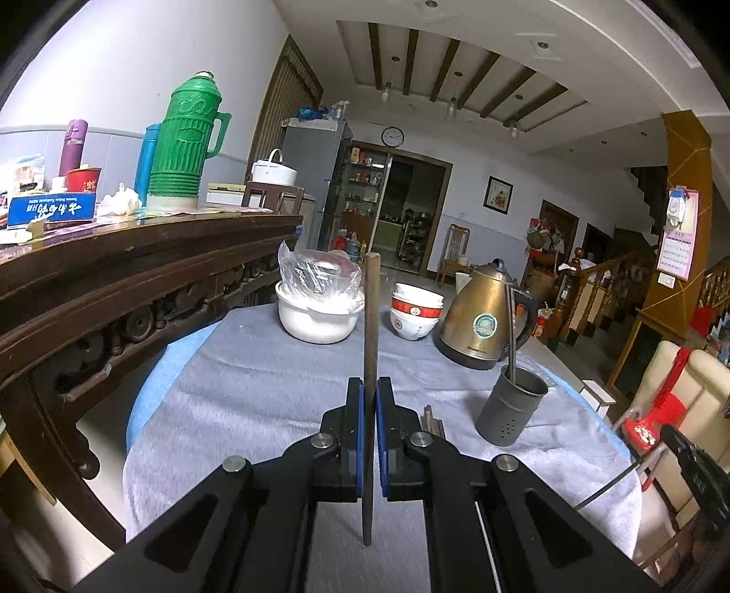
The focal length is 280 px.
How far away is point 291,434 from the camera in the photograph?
11.71 inches

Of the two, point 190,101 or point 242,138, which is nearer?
point 190,101

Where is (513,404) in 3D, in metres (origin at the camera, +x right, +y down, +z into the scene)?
(0.199, 0.123, 0.323)

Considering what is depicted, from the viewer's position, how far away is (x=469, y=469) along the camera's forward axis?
6.4 centimetres

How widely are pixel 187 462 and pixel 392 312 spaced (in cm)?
50.4

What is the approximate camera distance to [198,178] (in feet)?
1.572

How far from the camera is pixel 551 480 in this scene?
27.6cm

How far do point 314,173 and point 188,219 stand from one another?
2.614 meters

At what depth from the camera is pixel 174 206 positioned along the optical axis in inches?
17.65

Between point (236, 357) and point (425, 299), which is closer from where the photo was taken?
point (236, 357)

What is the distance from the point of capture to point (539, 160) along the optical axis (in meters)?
3.760

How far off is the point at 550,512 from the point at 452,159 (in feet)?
16.390

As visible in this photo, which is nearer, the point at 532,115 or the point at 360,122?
the point at 532,115

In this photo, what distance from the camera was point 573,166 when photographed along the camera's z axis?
11.999 ft

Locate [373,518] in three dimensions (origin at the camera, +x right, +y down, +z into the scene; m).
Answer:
(0.009, 0.198, 0.217)

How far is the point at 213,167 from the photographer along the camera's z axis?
1.631 m

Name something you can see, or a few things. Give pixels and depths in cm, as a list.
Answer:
- kettle [484, 315]: 53.6 cm

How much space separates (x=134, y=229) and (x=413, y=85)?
4051mm
